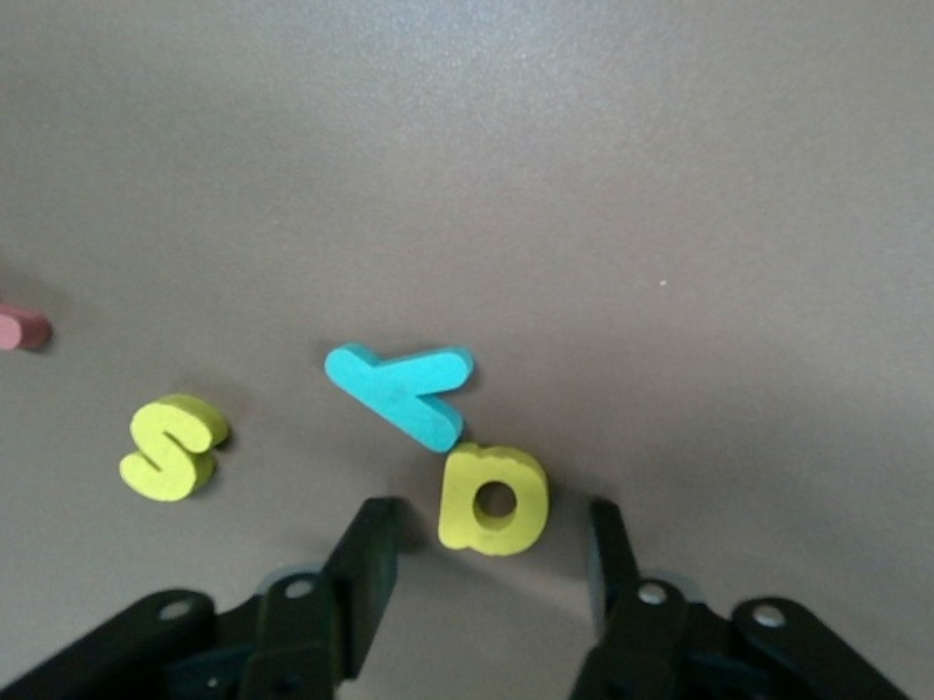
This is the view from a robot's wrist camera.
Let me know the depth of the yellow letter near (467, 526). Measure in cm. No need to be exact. 15 cm.
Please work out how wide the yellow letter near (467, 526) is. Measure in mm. 24 mm.
